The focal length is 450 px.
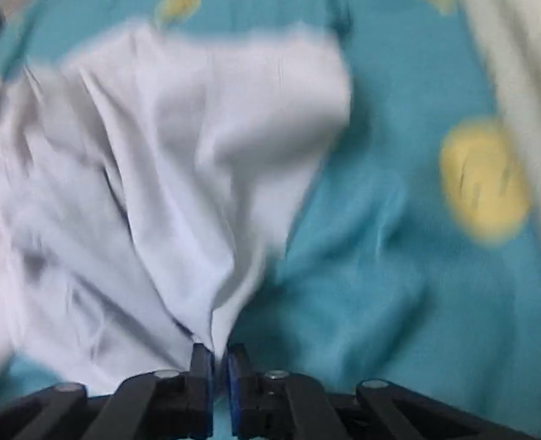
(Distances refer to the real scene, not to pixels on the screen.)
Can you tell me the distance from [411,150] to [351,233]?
0.321ft

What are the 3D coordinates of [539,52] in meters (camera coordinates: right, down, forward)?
(0.108, -0.067, 0.147)

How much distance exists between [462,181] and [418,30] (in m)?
0.152

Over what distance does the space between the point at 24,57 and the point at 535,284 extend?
691mm

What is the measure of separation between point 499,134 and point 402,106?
6.8 cm

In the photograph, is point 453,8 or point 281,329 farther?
point 453,8

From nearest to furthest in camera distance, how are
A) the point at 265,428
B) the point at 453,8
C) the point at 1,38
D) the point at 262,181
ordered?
the point at 265,428 < the point at 262,181 < the point at 453,8 < the point at 1,38

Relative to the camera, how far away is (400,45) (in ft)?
1.057

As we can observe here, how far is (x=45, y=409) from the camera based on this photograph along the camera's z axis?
0.233ft

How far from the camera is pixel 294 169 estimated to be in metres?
0.211

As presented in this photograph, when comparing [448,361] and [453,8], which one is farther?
[453,8]

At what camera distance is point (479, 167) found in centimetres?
24.1

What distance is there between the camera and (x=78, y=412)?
7.6 centimetres

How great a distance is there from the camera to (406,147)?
0.866 feet

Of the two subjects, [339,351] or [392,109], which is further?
[392,109]

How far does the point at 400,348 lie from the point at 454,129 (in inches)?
5.75

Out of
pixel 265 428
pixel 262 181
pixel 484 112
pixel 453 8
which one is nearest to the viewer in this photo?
pixel 265 428

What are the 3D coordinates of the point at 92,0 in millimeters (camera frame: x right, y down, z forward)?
(-259, -340, 595)

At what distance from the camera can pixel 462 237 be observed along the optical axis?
217mm

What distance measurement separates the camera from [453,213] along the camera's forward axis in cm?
22.8

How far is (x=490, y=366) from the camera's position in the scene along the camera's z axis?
0.583 ft

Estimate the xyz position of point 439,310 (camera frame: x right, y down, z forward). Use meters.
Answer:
(0.078, 0.040, 0.195)

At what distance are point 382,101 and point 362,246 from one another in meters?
0.139
